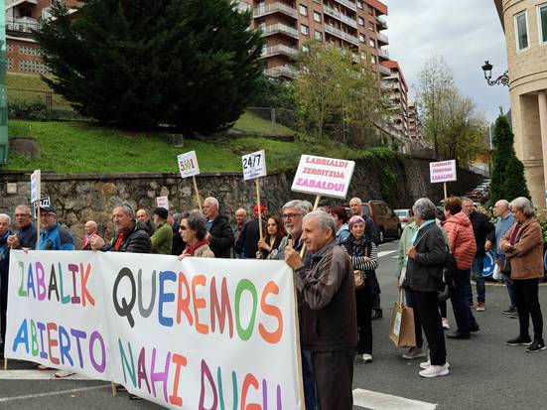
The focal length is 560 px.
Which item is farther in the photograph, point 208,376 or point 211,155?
point 211,155

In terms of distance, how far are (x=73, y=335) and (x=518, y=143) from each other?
25820 millimetres

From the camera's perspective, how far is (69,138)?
2255cm

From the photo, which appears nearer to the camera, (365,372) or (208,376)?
(208,376)

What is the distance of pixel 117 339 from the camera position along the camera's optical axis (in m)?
5.22

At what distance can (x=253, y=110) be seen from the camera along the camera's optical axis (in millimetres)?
35231

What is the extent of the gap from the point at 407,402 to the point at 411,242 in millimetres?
2095

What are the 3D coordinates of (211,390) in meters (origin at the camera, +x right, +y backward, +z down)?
(-0.46, -4.22, 1.40)

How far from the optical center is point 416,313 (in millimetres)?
6934

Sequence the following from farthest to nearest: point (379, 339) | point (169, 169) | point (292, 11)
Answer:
point (292, 11) > point (169, 169) > point (379, 339)

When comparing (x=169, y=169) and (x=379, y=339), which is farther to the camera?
(x=169, y=169)

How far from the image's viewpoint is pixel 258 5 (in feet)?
230

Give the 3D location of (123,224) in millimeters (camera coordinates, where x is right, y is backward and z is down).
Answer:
(-1688, -6290, 224)

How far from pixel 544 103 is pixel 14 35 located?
137 feet

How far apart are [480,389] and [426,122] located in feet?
156

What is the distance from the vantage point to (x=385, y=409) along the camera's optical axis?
15.9 ft

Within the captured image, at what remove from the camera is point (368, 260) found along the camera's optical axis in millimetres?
6721

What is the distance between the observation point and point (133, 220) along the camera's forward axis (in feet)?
21.5

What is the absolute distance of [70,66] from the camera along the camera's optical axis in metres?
23.8

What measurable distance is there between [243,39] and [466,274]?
23090 mm

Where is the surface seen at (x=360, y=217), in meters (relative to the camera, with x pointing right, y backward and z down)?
(1.10, -7.10, 0.16)

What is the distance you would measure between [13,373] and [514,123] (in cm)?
2629

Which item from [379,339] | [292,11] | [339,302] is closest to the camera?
[339,302]
